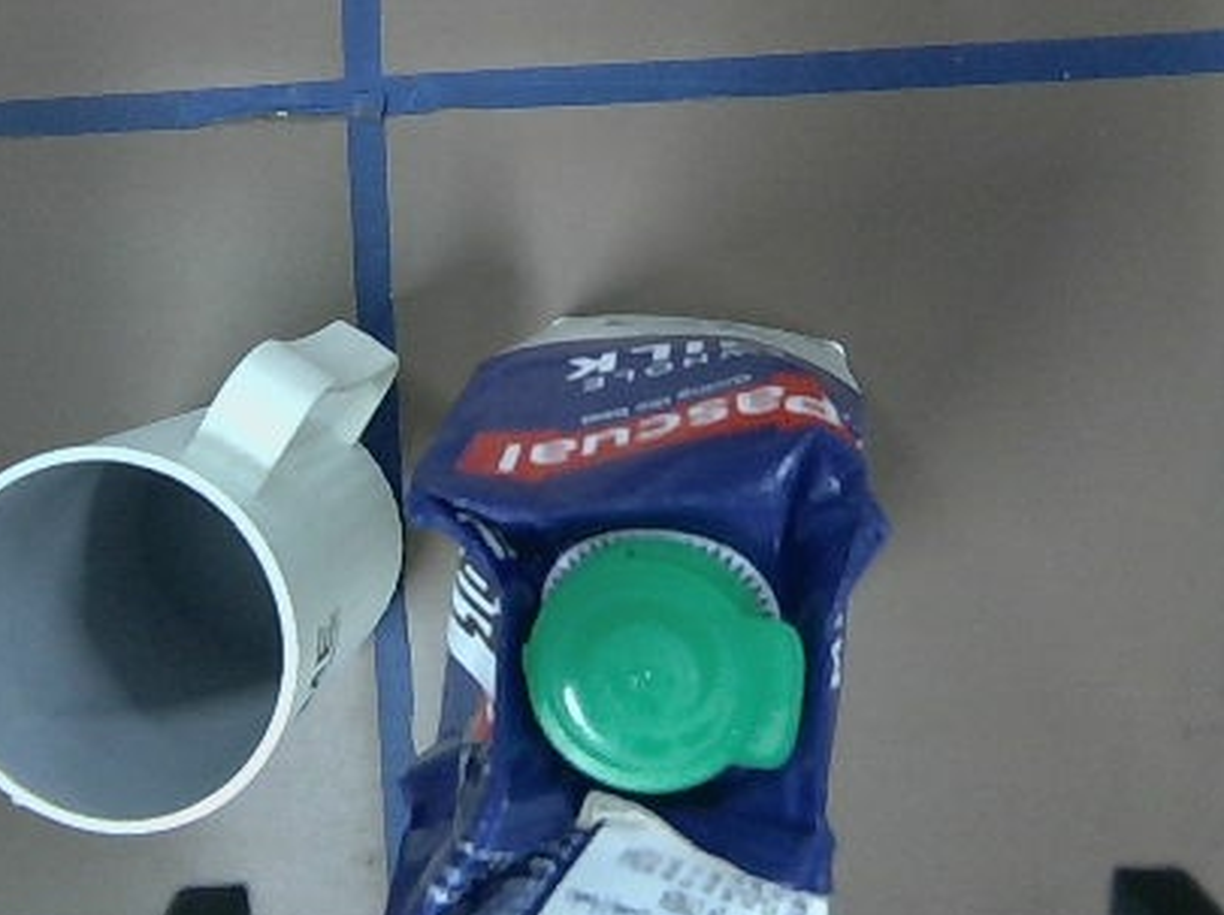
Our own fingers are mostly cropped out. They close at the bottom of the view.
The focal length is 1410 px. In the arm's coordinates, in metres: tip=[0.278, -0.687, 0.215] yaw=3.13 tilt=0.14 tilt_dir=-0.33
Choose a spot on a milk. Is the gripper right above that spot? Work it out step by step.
Milk: pixel (636, 674)
Going straight down, the gripper lands at: (683, 835)
Gap right in the image ~ -0.005 m
Gap up in the image ~ 0.023 m
Image right, in the arm's axes = (cos(yaw), sin(yaw)) = (cos(3.13), sin(3.13)) = (-1.000, 0.012)
Image up, in the arm's axes = (-sin(yaw), cos(yaw)) = (-0.012, -1.000)
Move = gap right * image right + gap up * image up = -0.005 * (-1.000, 0.012) + 0.023 * (-0.012, -1.000) = (0.005, -0.023) m
Goal = tip + move = (0.278, -0.687) + (0.005, -0.023) = (0.283, -0.710) m
Length of the move = sqrt(0.005**2 + (-0.023)**2) = 0.024 m
Lined up (within 0.02 m)? 0.024 >= 0.02, so no
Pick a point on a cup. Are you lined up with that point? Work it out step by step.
Cup: pixel (122, 632)
Going straight down, the gripper lands at: (683, 835)
Gap right in the image ~ -0.153 m
Gap up in the image ~ -0.012 m, ignoring height (the point only appears above the landing spot because of the viewpoint)
Image right, in the arm's axes = (cos(yaw), sin(yaw)) = (cos(3.13), sin(3.13)) = (-1.000, 0.012)
Image up, in the arm's axes = (-sin(yaw), cos(yaw)) = (-0.012, -1.000)
Move = gap right * image right + gap up * image up = -0.153 * (-1.000, 0.012) + (-0.012) * (-0.012, -1.000) = (0.153, 0.010) m
Goal = tip + move = (0.278, -0.687) + (0.153, 0.010) = (0.431, -0.677) m
Length of the move = sqrt(0.153**2 + 0.010**2) = 0.153 m
Lined up (within 0.02 m)? 0.153 >= 0.02, so no
